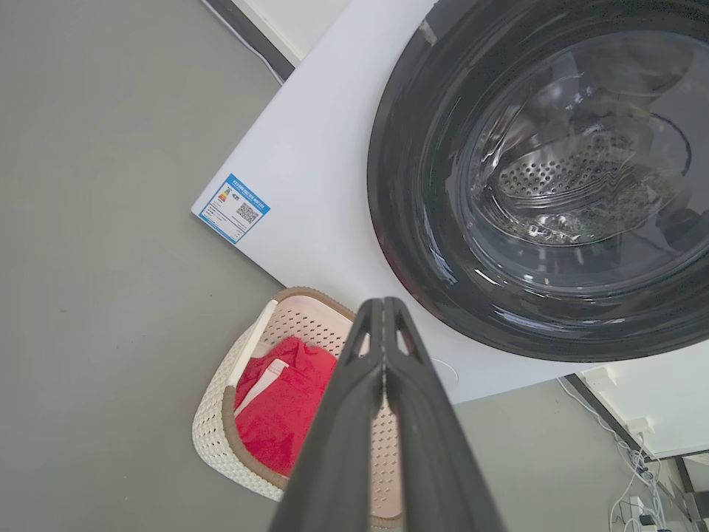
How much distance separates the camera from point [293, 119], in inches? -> 16.2
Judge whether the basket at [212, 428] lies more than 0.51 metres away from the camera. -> No.
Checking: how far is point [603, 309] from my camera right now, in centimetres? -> 42.8
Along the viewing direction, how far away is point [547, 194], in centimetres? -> 40.2
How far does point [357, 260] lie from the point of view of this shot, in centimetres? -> 52.5
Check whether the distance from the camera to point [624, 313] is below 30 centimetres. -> No.
